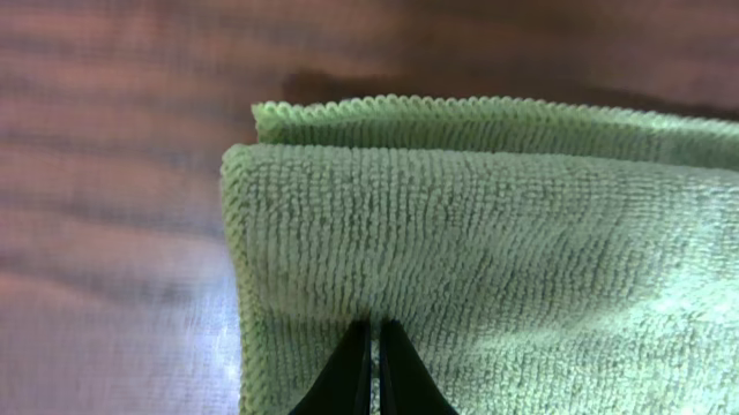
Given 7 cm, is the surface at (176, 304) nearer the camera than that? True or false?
False.
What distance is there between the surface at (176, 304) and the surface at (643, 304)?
About 11.9 cm.
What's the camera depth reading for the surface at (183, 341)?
About 9.7 cm.
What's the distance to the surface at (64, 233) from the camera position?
About 9.1 cm.
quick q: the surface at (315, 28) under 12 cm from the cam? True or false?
True.
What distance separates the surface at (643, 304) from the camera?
About 9.4 cm.
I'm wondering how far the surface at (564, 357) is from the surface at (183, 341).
About 10.0 cm.
